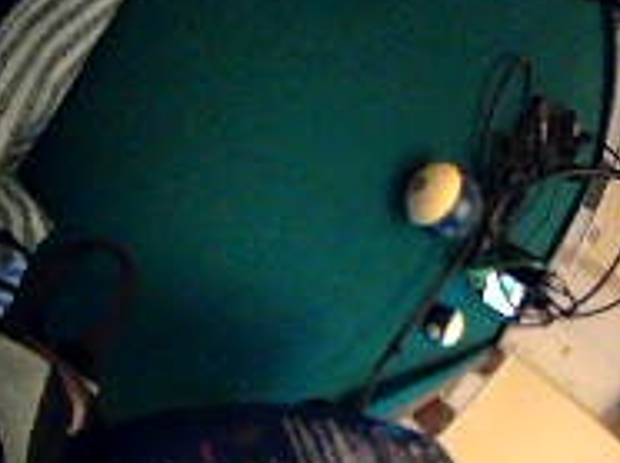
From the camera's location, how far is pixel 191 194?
0.112m

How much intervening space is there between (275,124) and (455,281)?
32.3 cm

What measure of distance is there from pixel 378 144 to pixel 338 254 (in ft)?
0.255

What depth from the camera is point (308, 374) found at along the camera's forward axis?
21.6 cm

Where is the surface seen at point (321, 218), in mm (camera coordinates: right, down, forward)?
(7, -8, 155)

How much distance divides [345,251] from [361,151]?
0.224 feet

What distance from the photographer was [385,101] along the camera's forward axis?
0.473 feet

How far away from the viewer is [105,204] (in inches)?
3.64

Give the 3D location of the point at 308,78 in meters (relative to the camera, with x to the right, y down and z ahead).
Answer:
(-0.001, -0.077, 0.118)

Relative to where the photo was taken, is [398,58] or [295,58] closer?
[295,58]

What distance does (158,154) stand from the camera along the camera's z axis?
0.098 m

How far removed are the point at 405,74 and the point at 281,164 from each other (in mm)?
100

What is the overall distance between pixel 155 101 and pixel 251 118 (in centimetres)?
4.4

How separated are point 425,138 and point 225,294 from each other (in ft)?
0.570

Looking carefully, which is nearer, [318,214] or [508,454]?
[318,214]

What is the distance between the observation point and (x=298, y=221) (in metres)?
0.148

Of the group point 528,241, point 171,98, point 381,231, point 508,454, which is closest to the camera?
point 171,98

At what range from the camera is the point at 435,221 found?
0.158 m

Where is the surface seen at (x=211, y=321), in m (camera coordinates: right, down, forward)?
(-0.061, 0.053, 0.142)

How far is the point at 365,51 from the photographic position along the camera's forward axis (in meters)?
0.124

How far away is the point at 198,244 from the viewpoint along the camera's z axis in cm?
12.2

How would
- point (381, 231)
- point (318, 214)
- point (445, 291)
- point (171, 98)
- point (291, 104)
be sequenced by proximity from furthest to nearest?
1. point (445, 291)
2. point (381, 231)
3. point (318, 214)
4. point (291, 104)
5. point (171, 98)
